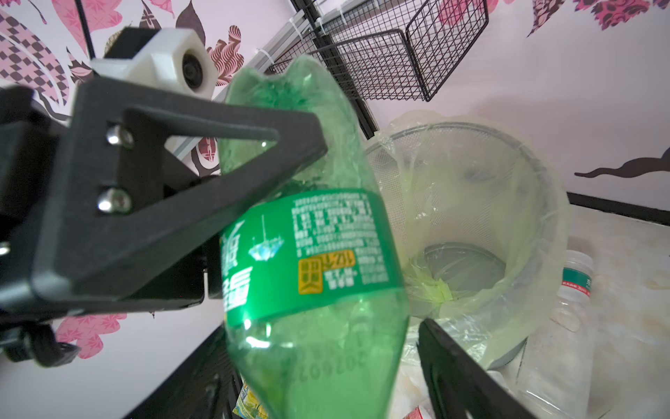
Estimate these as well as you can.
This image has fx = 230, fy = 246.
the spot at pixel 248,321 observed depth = 6.5 cm
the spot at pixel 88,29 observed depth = 36.9 cm
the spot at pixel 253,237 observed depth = 7.0 cm
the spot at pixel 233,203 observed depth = 7.1 cm
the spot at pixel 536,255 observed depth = 17.1 cm
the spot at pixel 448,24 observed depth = 38.6 cm
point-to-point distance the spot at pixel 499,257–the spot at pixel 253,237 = 47.3 cm
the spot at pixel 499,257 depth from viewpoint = 40.5 cm
